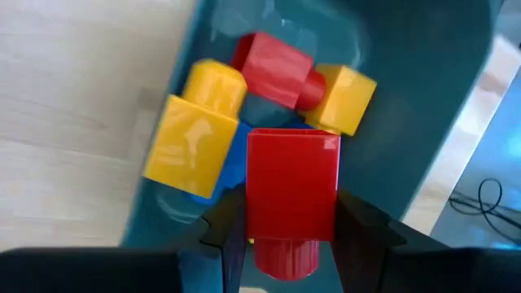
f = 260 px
Operator: If a robot asked for the leftmost of the red block located at x=291, y=165 and the yellow block located at x=196, y=131 picked the red block located at x=291, y=165, did it make a mistake?
[1] yes
[2] no
Robot: [1] yes
Operator: Which side of the red block located at x=291, y=165, right or left, should a spoon go if it must sit between the red block located at x=291, y=165 and the yellow block located at x=196, y=131 in the picture?
[1] left
[2] right
Robot: [1] left
Operator: To keep a napkin apart from the teal bin located at x=415, y=43, which side of the photo, right or left, should it be placed on?
[1] left
[2] right
Robot: [1] left
